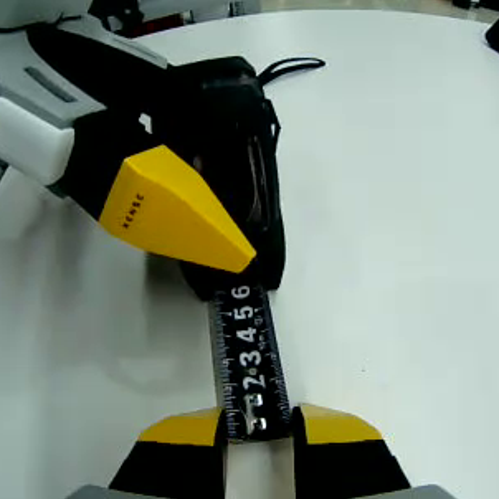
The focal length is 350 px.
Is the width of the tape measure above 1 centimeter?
yep
